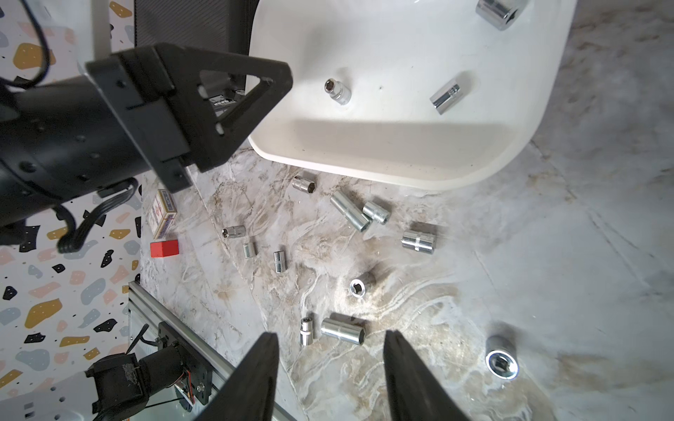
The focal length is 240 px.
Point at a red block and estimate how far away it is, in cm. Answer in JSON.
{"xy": [162, 249], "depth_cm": 45.9}
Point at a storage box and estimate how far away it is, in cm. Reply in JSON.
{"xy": [162, 212], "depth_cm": 47.2}
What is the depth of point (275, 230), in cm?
32.2
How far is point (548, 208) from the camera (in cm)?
16.7
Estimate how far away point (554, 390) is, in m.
0.168
